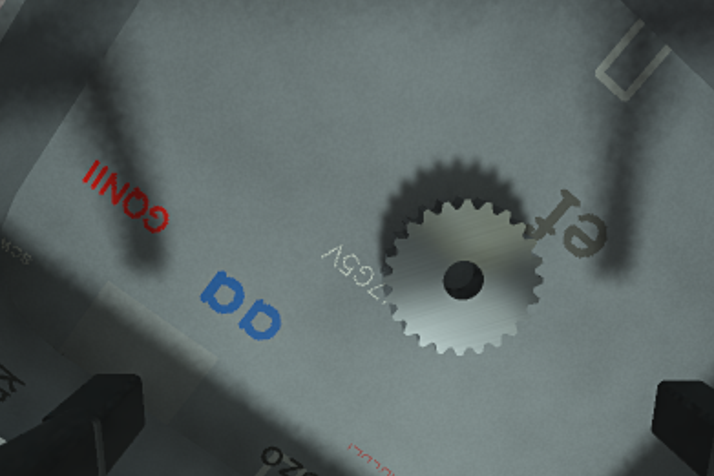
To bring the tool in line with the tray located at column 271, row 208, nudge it left.
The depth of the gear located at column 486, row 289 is 127 millimeters.
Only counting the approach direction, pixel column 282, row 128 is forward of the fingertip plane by 29 millimeters.
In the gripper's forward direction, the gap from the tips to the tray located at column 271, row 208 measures 30 millimeters.
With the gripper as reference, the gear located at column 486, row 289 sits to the right.
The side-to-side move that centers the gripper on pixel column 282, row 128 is 26 millimeters left.
